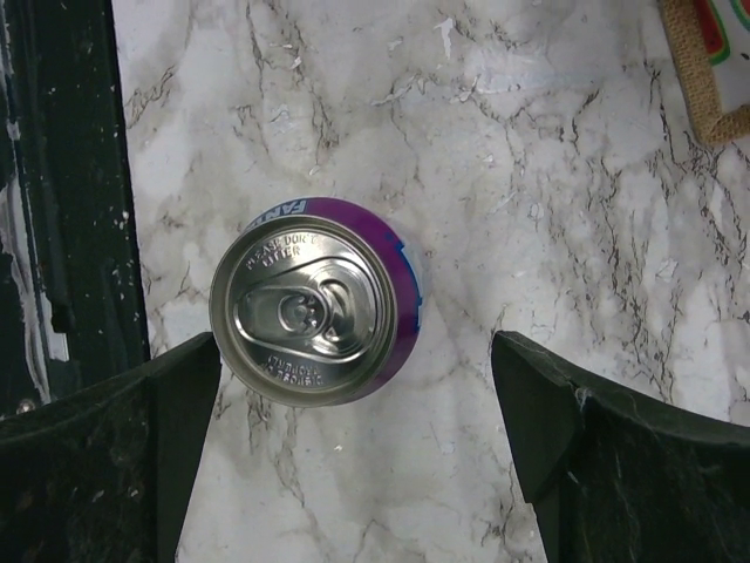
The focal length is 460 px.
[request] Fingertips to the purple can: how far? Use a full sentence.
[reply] Distance from the claw tips to the purple can is estimated at 0.03 meters.
